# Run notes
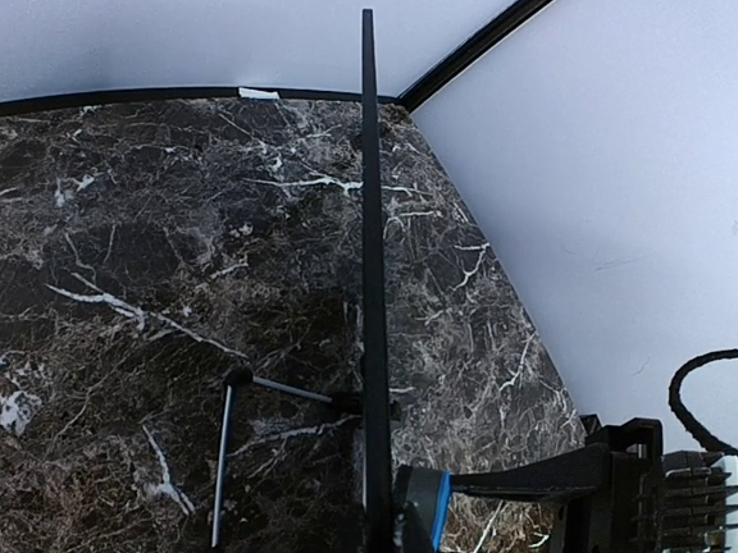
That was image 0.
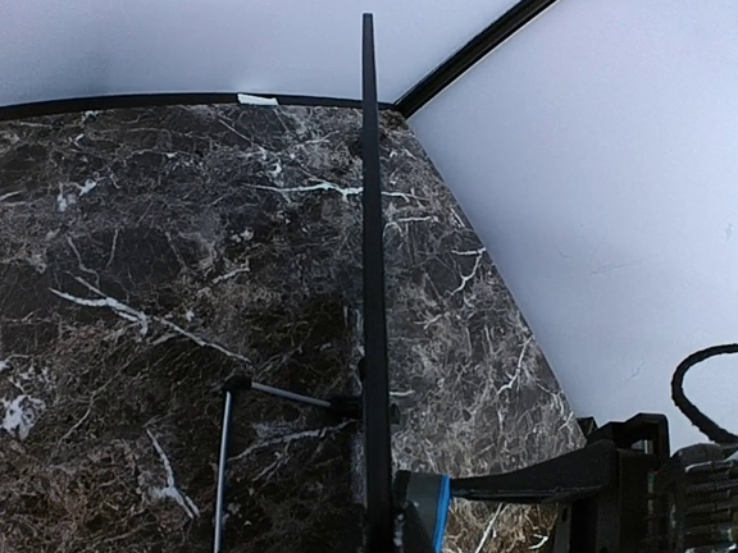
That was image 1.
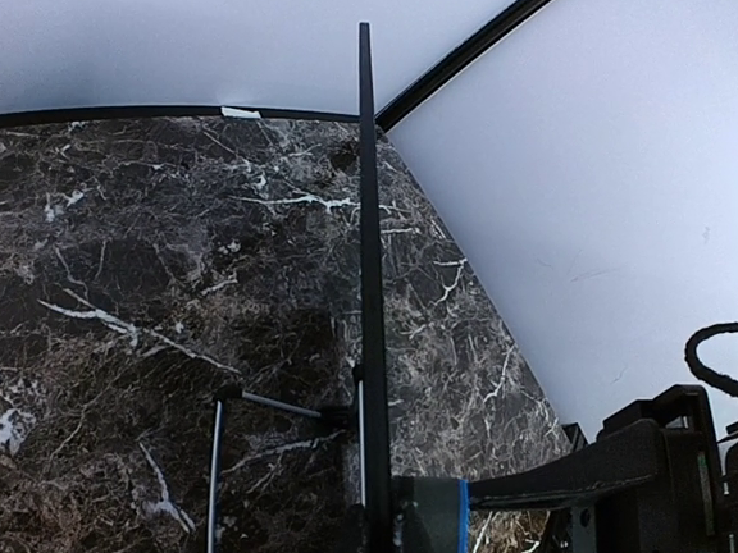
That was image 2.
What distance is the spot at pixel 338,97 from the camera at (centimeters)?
67.5 cm.
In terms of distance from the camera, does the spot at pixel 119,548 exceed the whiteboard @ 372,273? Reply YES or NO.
YES.
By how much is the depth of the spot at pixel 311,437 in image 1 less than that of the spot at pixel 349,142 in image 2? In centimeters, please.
31.1 cm.
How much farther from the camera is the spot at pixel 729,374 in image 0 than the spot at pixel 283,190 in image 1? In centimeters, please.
11.5 cm.
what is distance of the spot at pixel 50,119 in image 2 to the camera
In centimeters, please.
31.2 cm.
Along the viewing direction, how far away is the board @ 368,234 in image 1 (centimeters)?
13.0 cm.
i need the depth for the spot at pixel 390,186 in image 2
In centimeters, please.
69.4 cm.
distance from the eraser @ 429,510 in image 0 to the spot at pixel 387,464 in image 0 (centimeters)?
7.2 cm.
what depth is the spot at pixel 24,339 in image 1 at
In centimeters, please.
23.3 cm.
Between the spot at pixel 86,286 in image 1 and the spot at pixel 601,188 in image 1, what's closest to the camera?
The spot at pixel 86,286 in image 1.
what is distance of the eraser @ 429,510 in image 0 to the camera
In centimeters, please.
14.5 cm.
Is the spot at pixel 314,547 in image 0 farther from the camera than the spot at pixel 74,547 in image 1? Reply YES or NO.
YES.
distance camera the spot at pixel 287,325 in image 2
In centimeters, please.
40.8 cm.
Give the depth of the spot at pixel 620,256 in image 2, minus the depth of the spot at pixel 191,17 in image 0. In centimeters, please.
32.5 cm.
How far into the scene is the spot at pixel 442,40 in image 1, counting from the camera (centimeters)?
65.8 cm.
